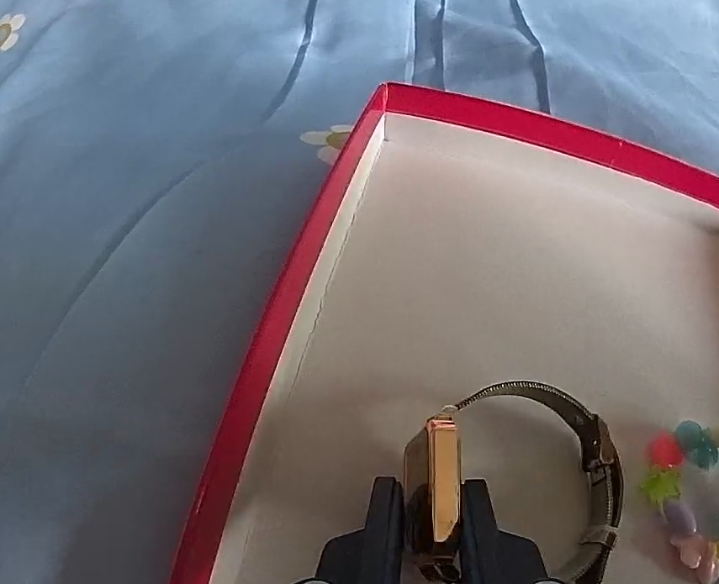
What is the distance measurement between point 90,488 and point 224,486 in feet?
0.135

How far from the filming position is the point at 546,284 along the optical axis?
0.171 metres

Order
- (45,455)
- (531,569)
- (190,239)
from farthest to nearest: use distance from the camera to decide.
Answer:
(190,239) > (45,455) > (531,569)

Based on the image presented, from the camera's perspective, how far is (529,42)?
273 mm

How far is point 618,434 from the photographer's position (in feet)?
0.454

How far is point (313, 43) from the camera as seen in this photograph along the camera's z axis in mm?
298

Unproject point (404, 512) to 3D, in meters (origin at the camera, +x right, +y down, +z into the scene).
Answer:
(0.010, 0.050, 0.109)

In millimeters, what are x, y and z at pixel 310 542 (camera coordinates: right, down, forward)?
(-14, 61, 118)

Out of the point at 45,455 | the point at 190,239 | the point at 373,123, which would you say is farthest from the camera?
the point at 373,123

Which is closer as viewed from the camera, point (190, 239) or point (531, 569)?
point (531, 569)

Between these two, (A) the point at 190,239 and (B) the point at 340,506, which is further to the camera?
(A) the point at 190,239

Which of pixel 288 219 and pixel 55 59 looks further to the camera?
pixel 55 59

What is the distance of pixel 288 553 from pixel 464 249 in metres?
0.115

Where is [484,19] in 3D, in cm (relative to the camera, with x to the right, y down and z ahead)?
(7.5, -18.1, 30.0)

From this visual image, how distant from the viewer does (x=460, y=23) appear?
0.972 feet

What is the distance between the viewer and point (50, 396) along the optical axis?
128 mm

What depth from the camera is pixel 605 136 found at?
18.7cm

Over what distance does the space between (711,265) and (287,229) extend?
0.172 m

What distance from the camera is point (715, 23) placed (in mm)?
303

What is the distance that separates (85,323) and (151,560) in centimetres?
7.4

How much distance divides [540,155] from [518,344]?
0.088 meters

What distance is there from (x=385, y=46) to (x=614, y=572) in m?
0.296

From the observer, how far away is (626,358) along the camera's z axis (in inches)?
6.09
